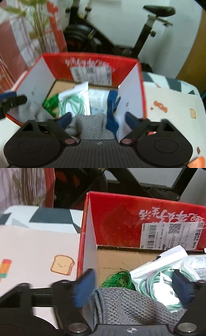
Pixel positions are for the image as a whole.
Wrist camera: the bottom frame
Is the spot at pixel (115, 255) or the red cardboard box @ (126, 215) the nearer one?
the red cardboard box @ (126, 215)
Judging from the image, how far is the spot at pixel (115, 255) from the red cardboard box @ (126, 215)? Report lengths in centimeters. Round it.
9 centimeters
What distance separates the spot at pixel (167, 233) from the camera? Report lengths in centimeters. Round it.
34 centimeters
So how far away from us is the spot at pixel (45, 315) in this picture? Report lengths in centimeters. Round it.
26 centimeters
Verify: the spot at pixel (67, 321) has smaller depth from the camera than the spot at pixel (152, 227). Return a boolean.
true
Determine whether the spot at pixel (173, 262) is positioned at a distance of less than 52 centimeters from the camera. Return a boolean.
true
Is the spot at pixel (21, 169) more than 23 centimeters from where the picture was taken? Return a boolean.
true
